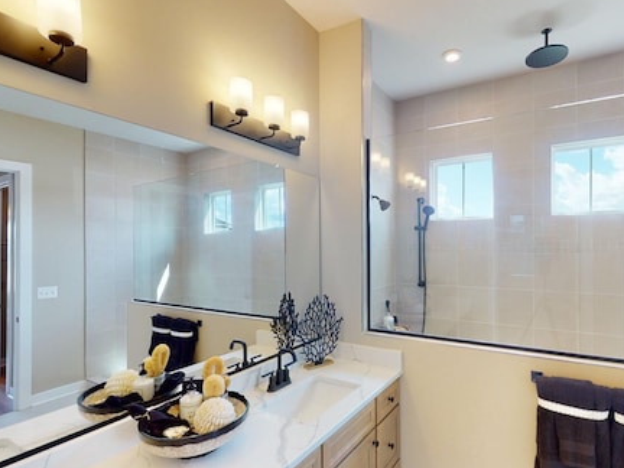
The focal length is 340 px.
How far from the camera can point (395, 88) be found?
2.94m

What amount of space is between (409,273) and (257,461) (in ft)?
6.40

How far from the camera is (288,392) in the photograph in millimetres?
1709

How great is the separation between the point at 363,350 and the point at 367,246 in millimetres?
637

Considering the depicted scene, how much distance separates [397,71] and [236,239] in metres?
1.85

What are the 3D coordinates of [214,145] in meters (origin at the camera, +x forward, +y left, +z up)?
(1.68, 0.43, 0.41)

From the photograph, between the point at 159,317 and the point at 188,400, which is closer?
the point at 188,400

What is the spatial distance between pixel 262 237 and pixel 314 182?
0.49 metres

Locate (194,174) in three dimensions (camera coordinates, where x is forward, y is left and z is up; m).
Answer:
(1.66, 0.51, 0.27)

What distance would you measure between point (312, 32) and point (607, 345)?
273cm

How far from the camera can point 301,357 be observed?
208cm

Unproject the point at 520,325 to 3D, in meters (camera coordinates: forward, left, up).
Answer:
(2.19, -1.47, -0.64)

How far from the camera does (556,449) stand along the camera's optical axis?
1.38m

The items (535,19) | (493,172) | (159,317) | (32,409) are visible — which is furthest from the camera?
(493,172)

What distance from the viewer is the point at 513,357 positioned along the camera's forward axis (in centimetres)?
158

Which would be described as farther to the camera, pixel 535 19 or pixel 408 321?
pixel 408 321

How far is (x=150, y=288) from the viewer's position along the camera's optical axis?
57.9 inches

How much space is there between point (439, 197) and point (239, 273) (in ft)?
5.73

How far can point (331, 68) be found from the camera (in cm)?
224

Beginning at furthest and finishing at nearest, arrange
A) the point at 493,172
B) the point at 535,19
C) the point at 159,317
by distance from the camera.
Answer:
the point at 493,172
the point at 535,19
the point at 159,317

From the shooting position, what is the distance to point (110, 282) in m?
1.36

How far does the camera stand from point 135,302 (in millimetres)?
1423
